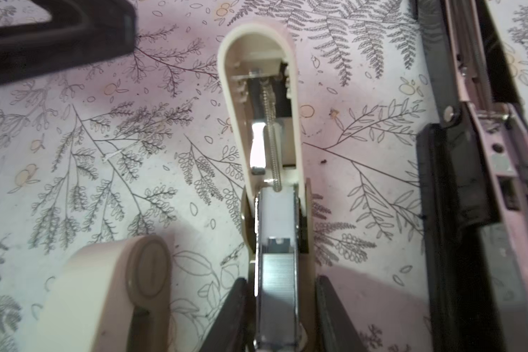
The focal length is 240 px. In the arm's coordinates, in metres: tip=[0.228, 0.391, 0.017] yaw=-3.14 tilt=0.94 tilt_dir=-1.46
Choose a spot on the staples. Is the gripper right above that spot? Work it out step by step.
Staples: at (275, 273)
Where the gripper would land: (280, 292)
Error right in the picture ≈ 0.001 m
Error up in the picture ≈ 0.005 m
Picture right, in the arm's axes = (cos(yaw), sin(yaw)) = (cos(-3.14), sin(-3.14)) = (-1.000, -0.002)
Picture up, in the arm's axes = (-sin(yaw), cos(yaw)) = (0.002, -1.000)
Move = error right × picture right + error up × picture up = 0.001 × (-1.000, -0.002) + 0.005 × (0.002, -1.000) = (-0.001, -0.005) m
New position = tip + move = (0.228, 0.391) + (-0.001, -0.005) = (0.227, 0.386) m
Length of the move = √((-0.001)² + (-0.005)²) = 0.005 m
Lined up (within 0.02 m)? 0.005 < 0.02, so yes
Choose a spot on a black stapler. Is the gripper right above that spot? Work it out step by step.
Black stapler: at (480, 170)
Where the gripper would land: (280, 292)
Error right in the picture ≈ 0.073 m
Error up in the picture ≈ 0.034 m
Picture right, in the arm's axes = (cos(yaw), sin(yaw)) = (cos(-3.14), sin(-3.14)) = (-1.000, -0.002)
Picture up, in the arm's axes = (-sin(yaw), cos(yaw)) = (0.002, -1.000)
Move = error right × picture right + error up × picture up = 0.073 × (-1.000, -0.002) + 0.034 × (0.002, -1.000) = (-0.073, -0.034) m
New position = tip + move = (0.228, 0.391) + (-0.073, -0.034) = (0.155, 0.357) m
Length of the move = √((-0.073)² + (-0.034)²) = 0.081 m
Lined up (within 0.02 m)? 0.081 ≥ 0.02, so no
